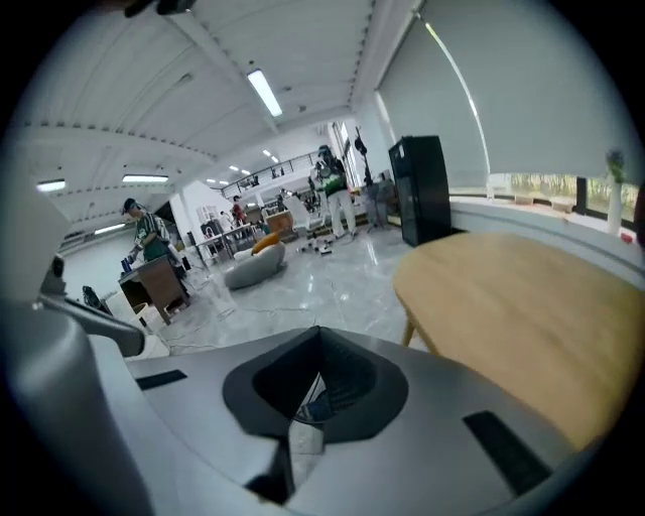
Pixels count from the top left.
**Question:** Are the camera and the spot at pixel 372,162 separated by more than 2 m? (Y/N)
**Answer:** Y

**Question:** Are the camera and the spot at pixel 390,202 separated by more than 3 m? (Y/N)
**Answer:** N

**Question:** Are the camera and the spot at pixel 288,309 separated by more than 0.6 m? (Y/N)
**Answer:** Y

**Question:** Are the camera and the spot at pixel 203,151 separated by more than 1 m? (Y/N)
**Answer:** Y

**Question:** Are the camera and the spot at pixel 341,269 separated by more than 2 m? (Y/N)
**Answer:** N

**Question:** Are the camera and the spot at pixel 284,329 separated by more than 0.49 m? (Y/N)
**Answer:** Y

